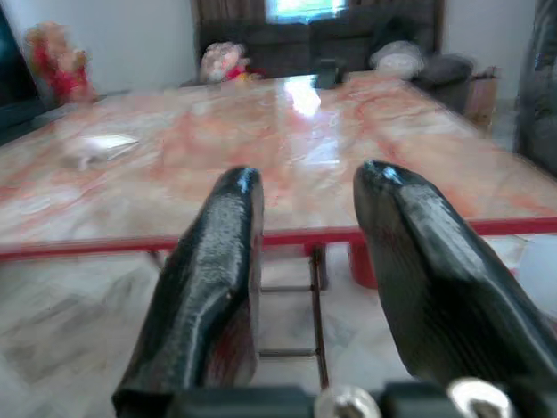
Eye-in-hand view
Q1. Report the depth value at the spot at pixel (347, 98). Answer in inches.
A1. It's roughly 30.0 in from the lens.

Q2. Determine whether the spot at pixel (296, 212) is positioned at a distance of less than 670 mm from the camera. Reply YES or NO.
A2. YES.

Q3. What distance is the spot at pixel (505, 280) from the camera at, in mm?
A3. It's 60 mm away.

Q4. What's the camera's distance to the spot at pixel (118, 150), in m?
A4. Depth: 0.566 m.

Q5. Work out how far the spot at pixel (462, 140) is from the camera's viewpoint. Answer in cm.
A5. Maybe 48.2 cm.

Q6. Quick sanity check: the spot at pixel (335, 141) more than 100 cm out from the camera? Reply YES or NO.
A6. NO.

